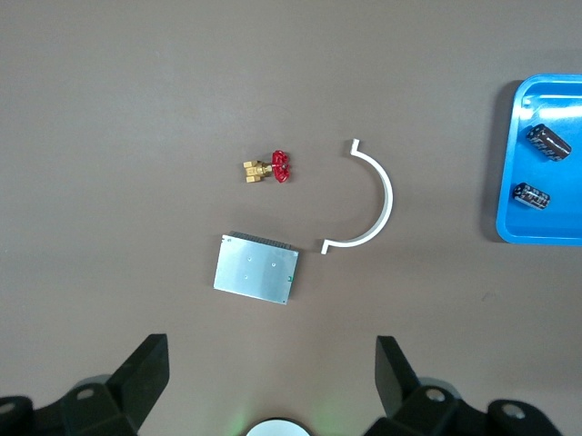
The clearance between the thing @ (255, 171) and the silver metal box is 3.4 inches.
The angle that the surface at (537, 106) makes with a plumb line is 89 deg.
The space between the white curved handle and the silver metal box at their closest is 1.5 inches.
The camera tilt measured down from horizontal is 79 deg.
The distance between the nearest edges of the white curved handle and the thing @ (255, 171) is 4.8 inches.
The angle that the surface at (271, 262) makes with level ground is 1 deg.
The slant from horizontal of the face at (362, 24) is 0 deg.
